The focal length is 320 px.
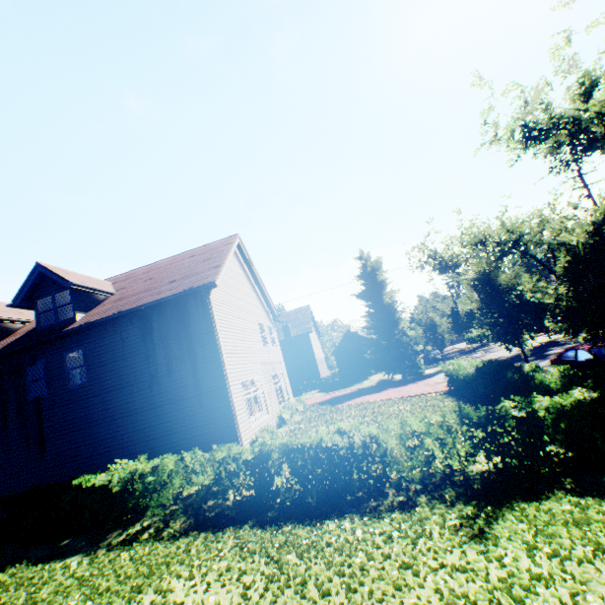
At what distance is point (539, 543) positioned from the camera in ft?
15.7

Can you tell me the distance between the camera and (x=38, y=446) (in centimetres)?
1353

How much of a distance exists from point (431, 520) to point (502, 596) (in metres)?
1.97

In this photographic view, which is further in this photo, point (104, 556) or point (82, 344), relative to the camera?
point (82, 344)

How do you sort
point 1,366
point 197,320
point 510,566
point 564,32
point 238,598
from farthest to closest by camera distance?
point 564,32 → point 1,366 → point 197,320 → point 238,598 → point 510,566

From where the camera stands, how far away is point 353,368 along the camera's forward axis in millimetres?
38905

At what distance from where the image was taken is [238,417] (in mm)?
12431

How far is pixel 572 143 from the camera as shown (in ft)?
74.6

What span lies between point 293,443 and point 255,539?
2.17 meters

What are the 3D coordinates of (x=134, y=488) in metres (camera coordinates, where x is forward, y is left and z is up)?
(8.63, 4.59, -5.09)

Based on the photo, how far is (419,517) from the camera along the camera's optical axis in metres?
5.91

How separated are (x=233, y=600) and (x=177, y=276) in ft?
43.5

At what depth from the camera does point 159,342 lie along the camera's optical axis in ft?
43.8

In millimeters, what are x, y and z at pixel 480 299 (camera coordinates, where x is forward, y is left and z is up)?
(16541, -9373, 153)

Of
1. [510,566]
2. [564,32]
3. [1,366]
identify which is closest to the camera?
[510,566]

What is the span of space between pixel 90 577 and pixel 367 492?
5890 mm

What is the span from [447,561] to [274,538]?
3.17 meters

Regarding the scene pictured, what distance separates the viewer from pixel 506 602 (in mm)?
3836

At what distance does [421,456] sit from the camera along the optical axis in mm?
7332

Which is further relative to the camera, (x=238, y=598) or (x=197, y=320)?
(x=197, y=320)

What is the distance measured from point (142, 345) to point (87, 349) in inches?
105

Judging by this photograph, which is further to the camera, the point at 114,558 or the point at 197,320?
the point at 197,320

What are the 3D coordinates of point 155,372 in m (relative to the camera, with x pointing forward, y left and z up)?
(13.17, 6.13, -2.96)
